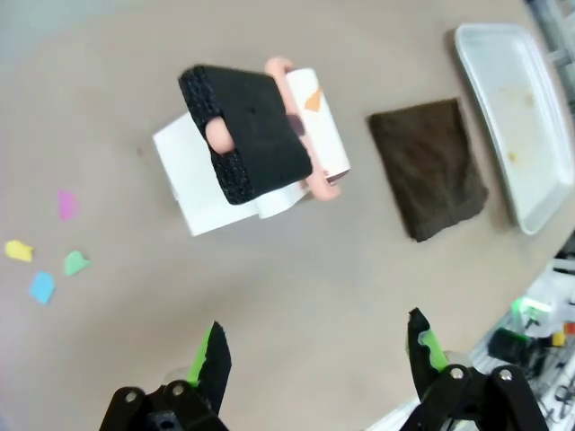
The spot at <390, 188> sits 37 cm from the camera.
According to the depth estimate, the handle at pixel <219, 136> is 17 cm from the camera.
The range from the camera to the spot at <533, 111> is 49 cm.
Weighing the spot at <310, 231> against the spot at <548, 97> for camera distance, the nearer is the spot at <310, 231>.
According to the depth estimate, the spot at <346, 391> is 36 cm from the camera.
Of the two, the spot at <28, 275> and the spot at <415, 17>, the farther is the spot at <415, 17>.
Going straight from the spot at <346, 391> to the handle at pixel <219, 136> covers 34 cm.
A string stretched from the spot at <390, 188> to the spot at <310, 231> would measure 11 cm.
